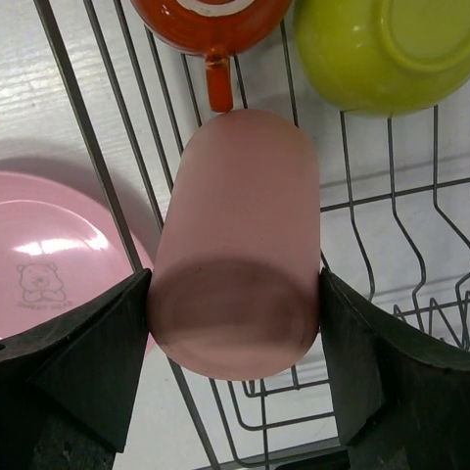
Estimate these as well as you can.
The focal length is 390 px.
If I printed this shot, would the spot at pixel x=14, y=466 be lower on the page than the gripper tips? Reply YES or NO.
YES.
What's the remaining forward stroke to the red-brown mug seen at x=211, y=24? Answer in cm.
In the pointing direction, the distance still to close between the jaws and the red-brown mug seen at x=211, y=24 is 10.0 cm.
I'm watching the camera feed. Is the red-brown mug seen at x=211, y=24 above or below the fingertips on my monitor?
In the photo, the red-brown mug seen at x=211, y=24 is above the fingertips.
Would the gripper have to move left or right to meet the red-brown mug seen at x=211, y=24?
To center on the red-brown mug seen at x=211, y=24, the arm must translate left.
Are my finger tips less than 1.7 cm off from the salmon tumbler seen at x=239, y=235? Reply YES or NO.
NO.
